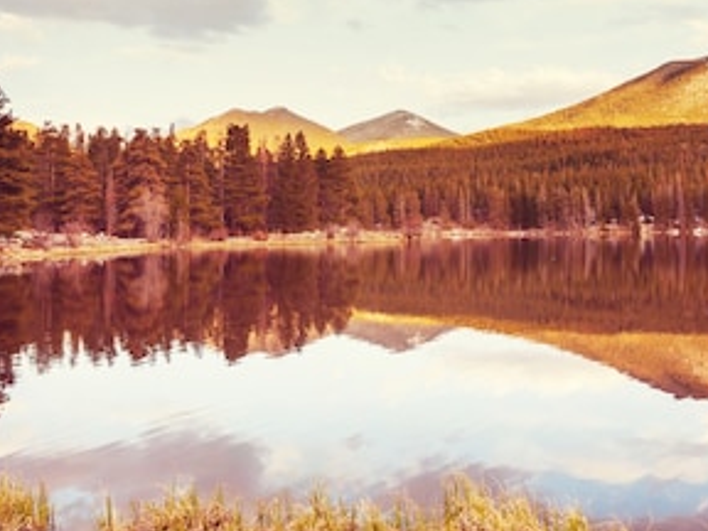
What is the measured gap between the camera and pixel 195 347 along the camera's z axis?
3241cm

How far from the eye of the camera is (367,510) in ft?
42.0

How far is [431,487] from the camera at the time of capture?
48.9 ft

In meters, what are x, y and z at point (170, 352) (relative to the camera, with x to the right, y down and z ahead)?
(-6.39, 3.04, 31.54)

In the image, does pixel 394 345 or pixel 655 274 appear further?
pixel 655 274

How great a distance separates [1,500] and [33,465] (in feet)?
13.9

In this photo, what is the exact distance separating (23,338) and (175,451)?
730 inches

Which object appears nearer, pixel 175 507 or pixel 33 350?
pixel 175 507

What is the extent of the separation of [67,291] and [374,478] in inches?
1646

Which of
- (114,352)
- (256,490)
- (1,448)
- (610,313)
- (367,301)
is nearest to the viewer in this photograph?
(256,490)

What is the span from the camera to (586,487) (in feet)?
47.6

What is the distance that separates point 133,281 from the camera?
61.3 metres

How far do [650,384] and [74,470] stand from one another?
1530 centimetres

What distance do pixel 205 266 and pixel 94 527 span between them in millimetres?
66284

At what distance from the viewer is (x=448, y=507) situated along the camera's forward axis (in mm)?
12558

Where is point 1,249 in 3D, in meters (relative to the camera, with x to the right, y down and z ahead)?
(-32.80, -1.93, 84.47)

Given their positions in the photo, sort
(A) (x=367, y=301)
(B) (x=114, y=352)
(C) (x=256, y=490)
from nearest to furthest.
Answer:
(C) (x=256, y=490) < (B) (x=114, y=352) < (A) (x=367, y=301)

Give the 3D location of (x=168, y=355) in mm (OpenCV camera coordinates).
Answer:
(-6382, 3084, 31100)

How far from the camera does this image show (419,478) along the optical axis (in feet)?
51.2

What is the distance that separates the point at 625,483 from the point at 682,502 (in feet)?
4.51

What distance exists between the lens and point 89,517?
14136 millimetres

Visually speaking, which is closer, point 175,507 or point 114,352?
point 175,507

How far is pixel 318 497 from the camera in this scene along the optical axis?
1282cm
